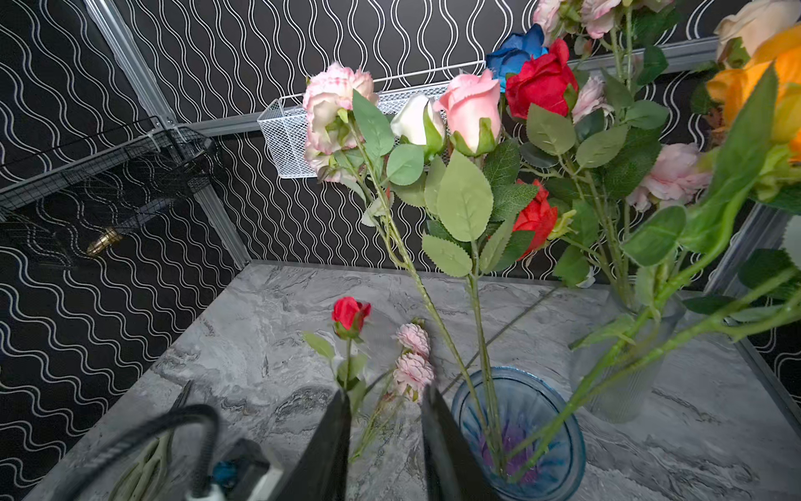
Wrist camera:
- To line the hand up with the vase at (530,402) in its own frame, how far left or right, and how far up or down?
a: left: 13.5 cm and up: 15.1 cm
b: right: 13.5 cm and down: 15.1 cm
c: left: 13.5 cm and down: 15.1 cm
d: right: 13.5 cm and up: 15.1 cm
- b
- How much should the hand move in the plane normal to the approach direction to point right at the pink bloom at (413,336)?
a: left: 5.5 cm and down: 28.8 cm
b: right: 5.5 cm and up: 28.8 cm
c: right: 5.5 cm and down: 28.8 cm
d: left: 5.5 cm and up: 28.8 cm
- c
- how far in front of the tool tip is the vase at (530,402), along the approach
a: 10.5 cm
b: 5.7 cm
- a
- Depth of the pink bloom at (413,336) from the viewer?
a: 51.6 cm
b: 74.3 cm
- a
